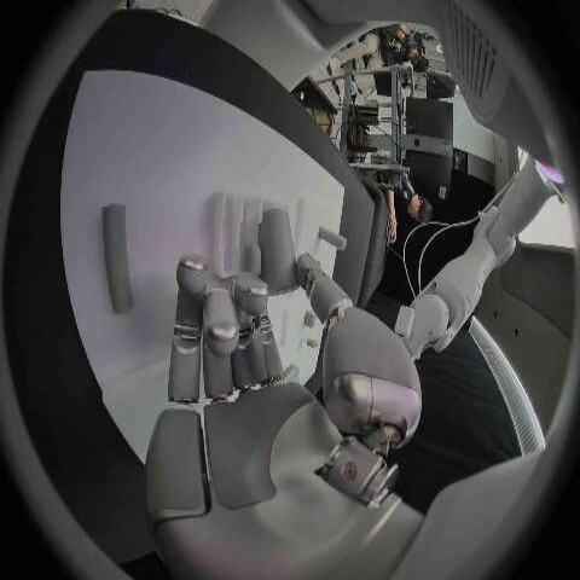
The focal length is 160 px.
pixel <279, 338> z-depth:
9.2 inches.
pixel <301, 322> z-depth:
10.7 inches.
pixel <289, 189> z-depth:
6.9 inches.
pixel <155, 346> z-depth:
3.9 inches.
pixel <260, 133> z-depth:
4.9 inches.
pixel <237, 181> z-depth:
4.9 inches.
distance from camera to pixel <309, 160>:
7.5 inches.
